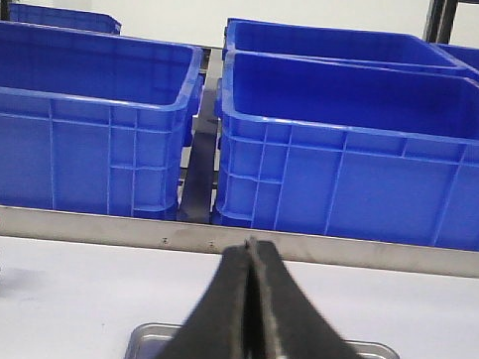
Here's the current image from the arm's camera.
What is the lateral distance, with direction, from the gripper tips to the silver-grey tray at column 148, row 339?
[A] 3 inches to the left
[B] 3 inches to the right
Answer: A
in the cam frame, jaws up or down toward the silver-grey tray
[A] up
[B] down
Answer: B
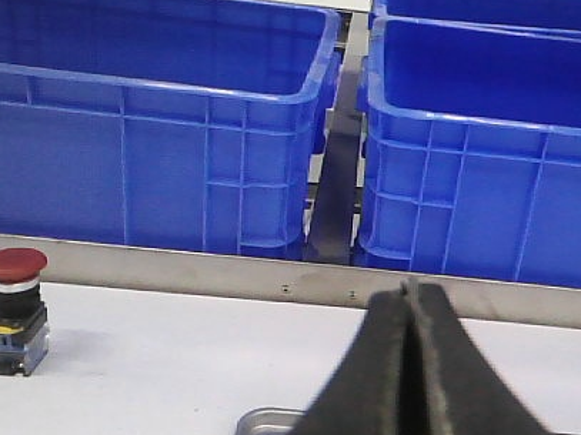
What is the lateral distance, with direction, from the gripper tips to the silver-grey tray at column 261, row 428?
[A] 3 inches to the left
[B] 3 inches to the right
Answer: A
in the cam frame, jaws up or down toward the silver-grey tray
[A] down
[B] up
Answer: A
